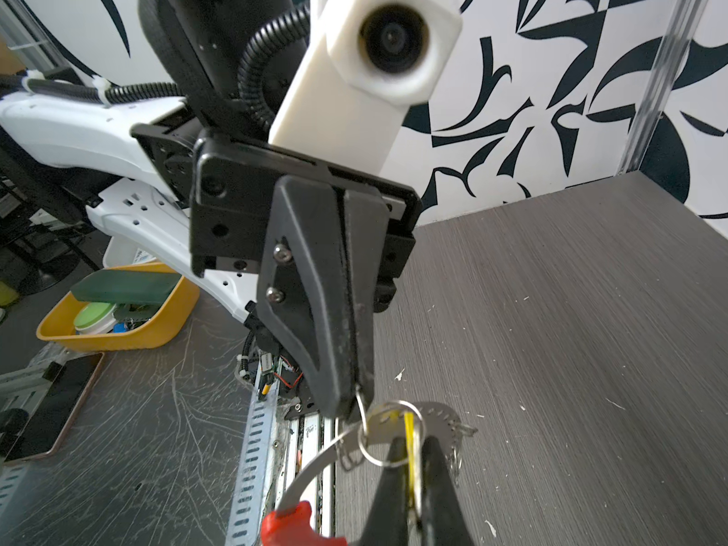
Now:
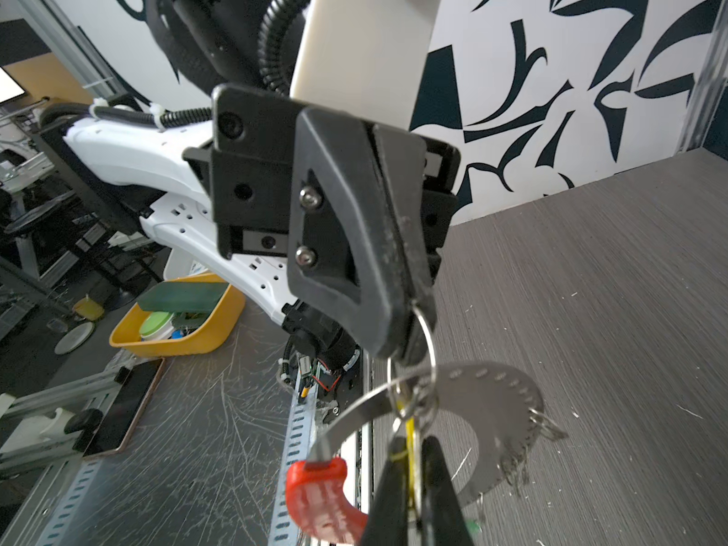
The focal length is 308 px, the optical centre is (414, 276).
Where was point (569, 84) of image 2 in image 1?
[529, 102]
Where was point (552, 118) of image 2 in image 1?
[514, 131]
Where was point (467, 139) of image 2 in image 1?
[435, 144]
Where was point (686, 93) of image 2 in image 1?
[628, 121]
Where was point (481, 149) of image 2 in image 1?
[447, 154]
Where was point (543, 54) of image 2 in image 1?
[508, 71]
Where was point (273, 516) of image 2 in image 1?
[231, 514]
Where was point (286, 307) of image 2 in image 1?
[250, 304]
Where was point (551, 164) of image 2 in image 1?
[511, 174]
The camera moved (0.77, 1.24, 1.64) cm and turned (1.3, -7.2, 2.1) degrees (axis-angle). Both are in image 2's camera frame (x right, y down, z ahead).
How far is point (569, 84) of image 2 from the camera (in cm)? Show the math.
Match in image 1: (529, 102)
Lens distortion: small, but non-square pixels can throw off triangulation
Depth by eye ≈ 57.7 cm
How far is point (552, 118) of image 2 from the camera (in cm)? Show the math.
Match in image 1: (514, 131)
Lens distortion: small, but non-square pixels can throw off triangulation
Depth by eye ≈ 61.4 cm
